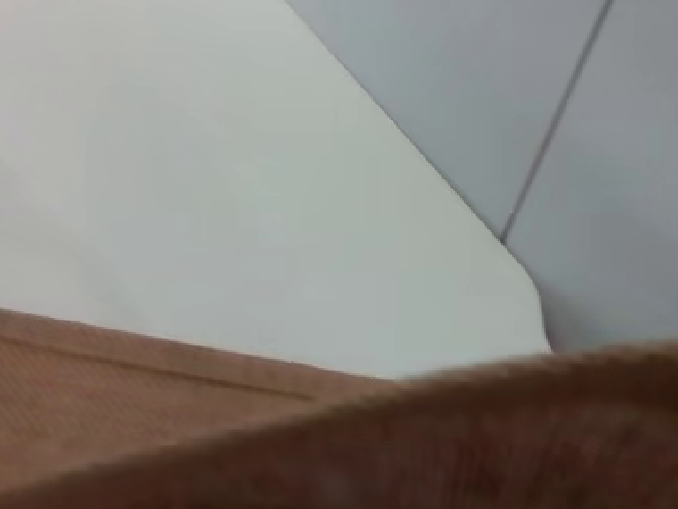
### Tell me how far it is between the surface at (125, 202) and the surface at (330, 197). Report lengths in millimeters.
They're about 97 millimeters apart.

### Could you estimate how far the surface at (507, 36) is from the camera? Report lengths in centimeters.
About 48.2 centimeters from the camera.

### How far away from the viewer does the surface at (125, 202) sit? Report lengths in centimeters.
46.5 centimeters or so.

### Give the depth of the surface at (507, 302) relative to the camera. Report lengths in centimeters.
47.5 centimeters.

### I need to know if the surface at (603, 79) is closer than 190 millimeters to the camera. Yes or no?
no

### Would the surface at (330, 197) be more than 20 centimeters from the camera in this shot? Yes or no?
yes

